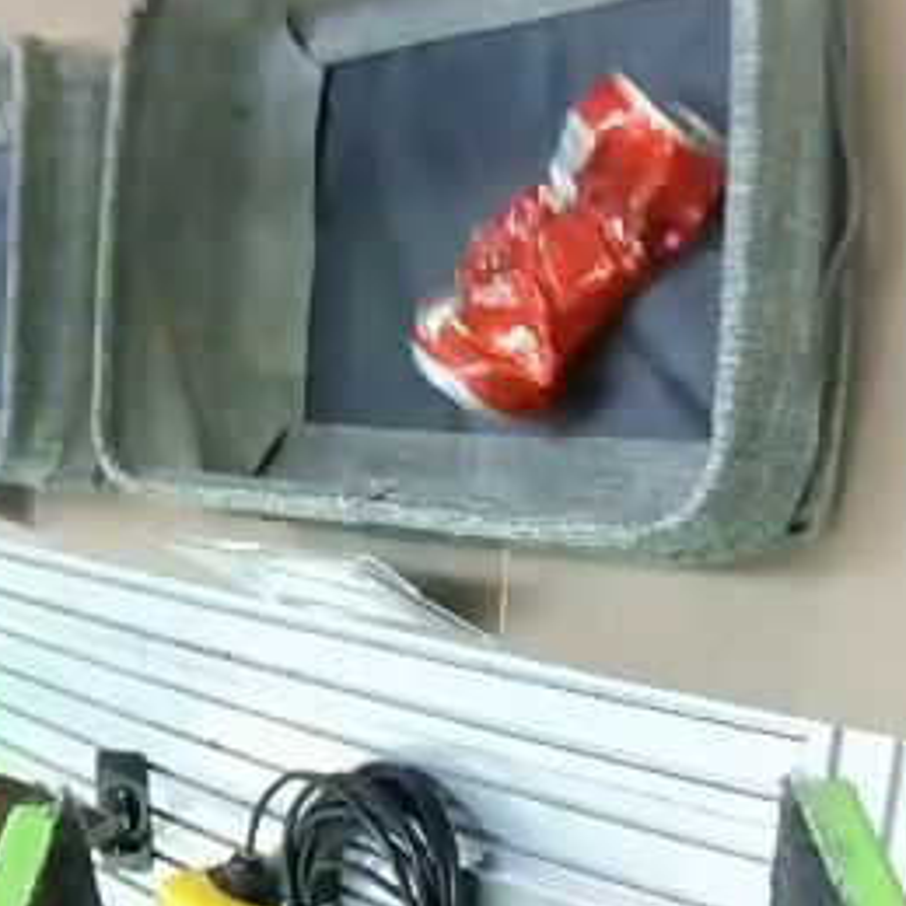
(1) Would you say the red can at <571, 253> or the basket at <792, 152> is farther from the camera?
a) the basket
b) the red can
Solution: b
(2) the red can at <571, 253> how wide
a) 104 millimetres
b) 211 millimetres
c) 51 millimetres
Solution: c
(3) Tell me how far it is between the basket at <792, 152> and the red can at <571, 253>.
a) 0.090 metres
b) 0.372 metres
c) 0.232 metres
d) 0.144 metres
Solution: a
